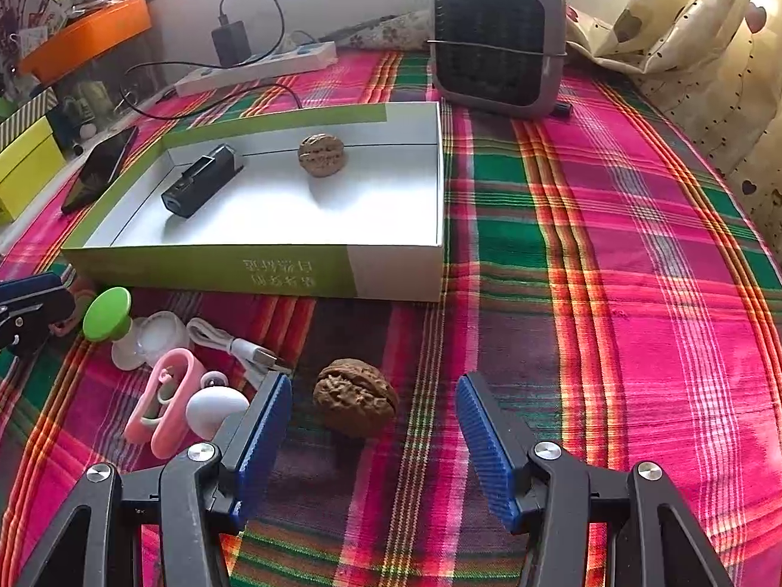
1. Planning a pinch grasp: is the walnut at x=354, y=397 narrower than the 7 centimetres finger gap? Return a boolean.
true
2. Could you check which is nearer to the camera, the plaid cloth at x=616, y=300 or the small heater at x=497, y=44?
plaid cloth
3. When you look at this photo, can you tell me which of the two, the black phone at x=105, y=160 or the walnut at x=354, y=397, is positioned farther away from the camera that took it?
black phone
